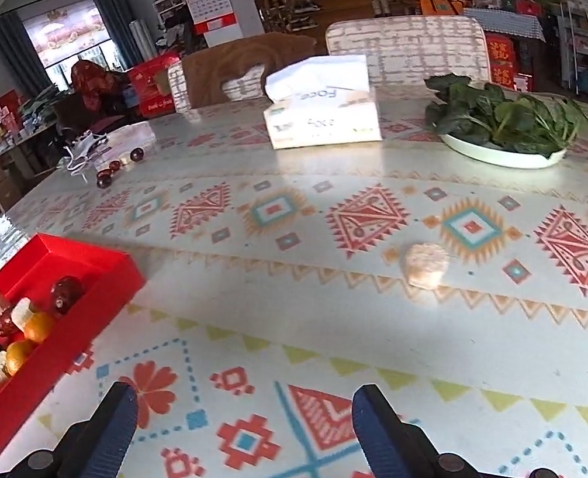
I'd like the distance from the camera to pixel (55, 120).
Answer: roughly 115.7 in
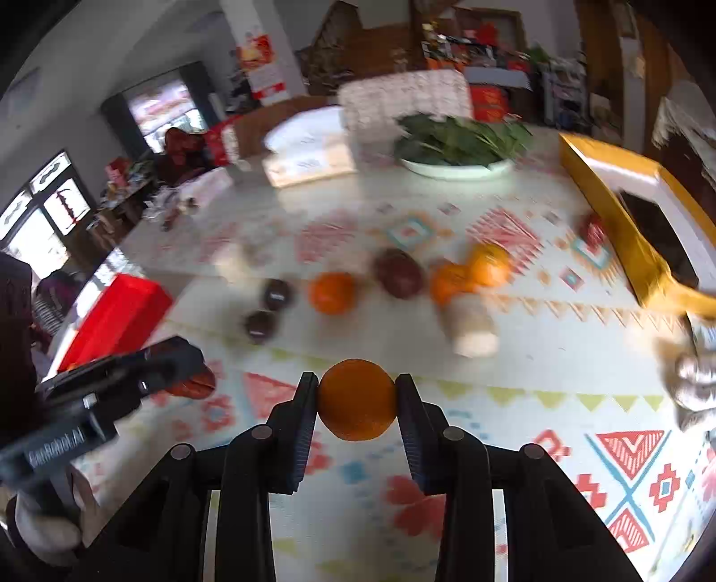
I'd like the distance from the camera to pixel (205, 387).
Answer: roughly 6.2 in
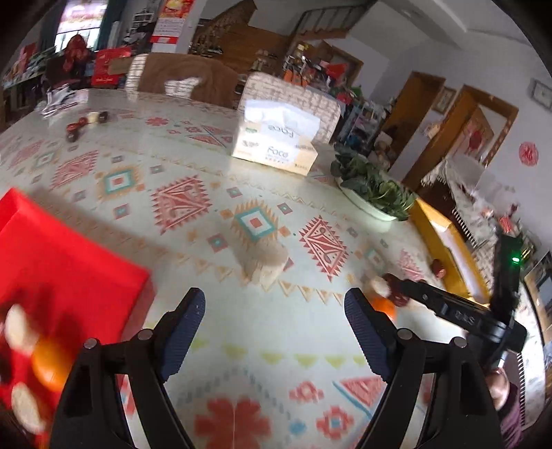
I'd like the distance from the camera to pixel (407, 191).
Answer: roughly 15.5 in
